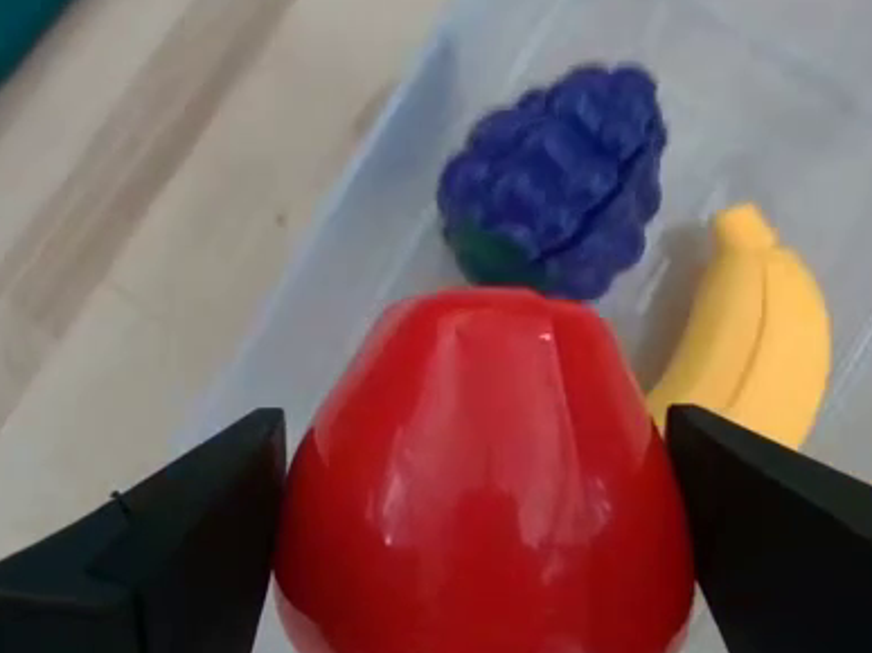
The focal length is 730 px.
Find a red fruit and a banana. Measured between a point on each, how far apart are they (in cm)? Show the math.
Red fruit: at (483, 559), depth ≈ 7.0 cm
Banana: at (749, 368), depth ≈ 16.4 cm
Gap across the image ≈ 7.1 cm
Depth gap = 16.4 − 7.0 = 9.4 cm
Straight-line distance = √(gap across the image² + depth gap²) = √(7.1² + 9.4²) = 11.8 cm
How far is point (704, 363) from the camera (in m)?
0.166
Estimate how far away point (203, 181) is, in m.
0.204
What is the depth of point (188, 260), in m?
0.204
